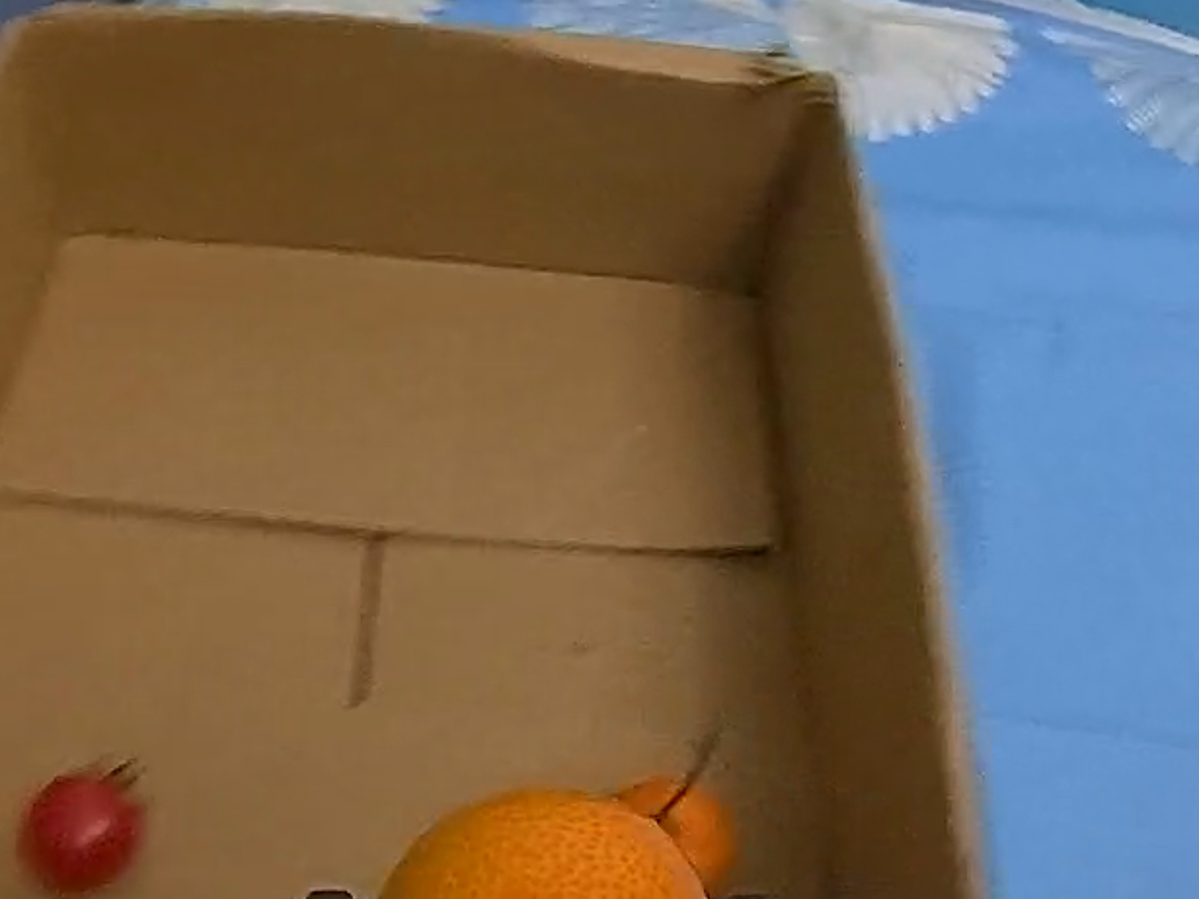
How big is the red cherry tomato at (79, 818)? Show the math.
Real size ≈ 3.1 cm
Endpoints: (72, 773), (92, 890)
Apparent size = sqrt((92 - 72)^2 + (890 - 773)^2) = 119 px
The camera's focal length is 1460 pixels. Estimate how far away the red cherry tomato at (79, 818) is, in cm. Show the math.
Distance = focal length * real size / apparent size = 1460 * 3.1 / 119 = 38.0 cm
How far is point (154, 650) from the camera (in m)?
0.42
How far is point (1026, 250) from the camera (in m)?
0.61
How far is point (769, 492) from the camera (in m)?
0.47
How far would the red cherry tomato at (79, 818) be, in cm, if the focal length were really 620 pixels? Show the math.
Distance = focal length * real size / apparent size = 620 * 3.1 / 119 = 16.2 cm
